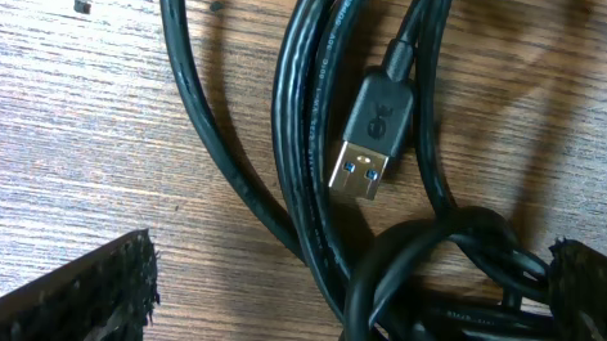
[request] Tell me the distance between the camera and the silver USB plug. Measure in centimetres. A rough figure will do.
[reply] 10
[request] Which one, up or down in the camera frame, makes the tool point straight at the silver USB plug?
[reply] up
